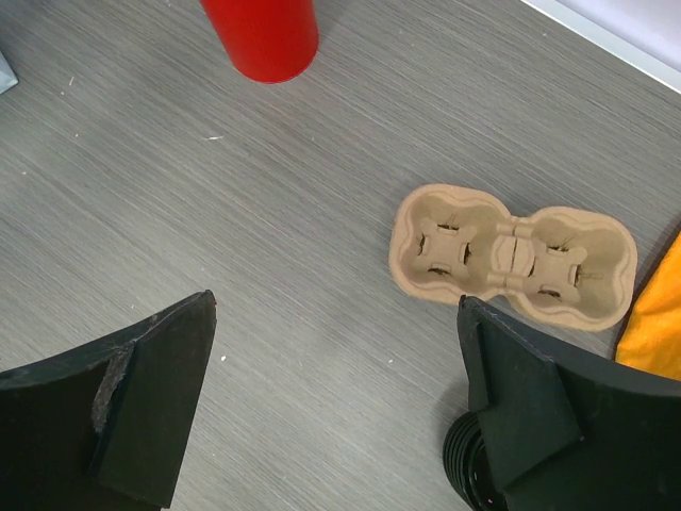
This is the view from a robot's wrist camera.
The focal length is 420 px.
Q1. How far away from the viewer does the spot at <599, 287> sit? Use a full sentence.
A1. From the lens, the spot at <599, 287> is about 377 millimeters away.

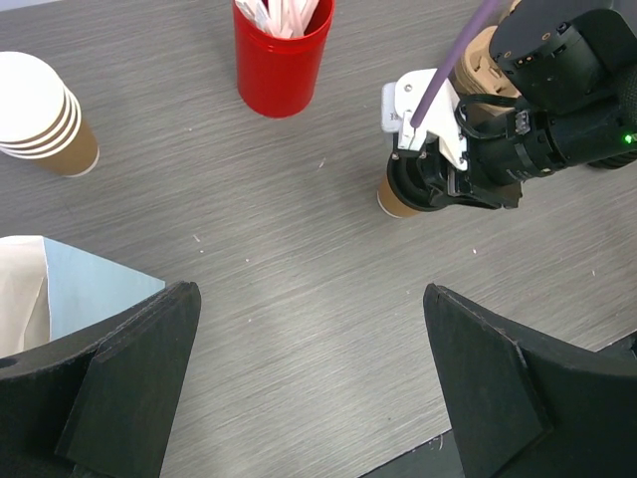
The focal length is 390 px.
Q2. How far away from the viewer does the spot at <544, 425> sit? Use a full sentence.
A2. From the lens, the spot at <544, 425> is about 71 millimeters away.

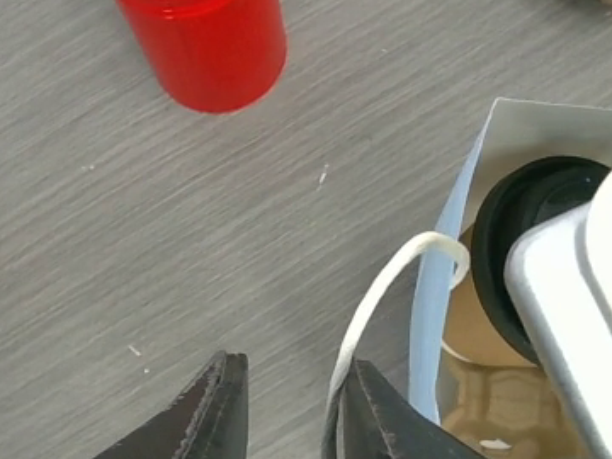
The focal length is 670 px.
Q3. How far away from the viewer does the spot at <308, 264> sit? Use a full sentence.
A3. From the lens, the spot at <308, 264> is about 489 millimeters away.

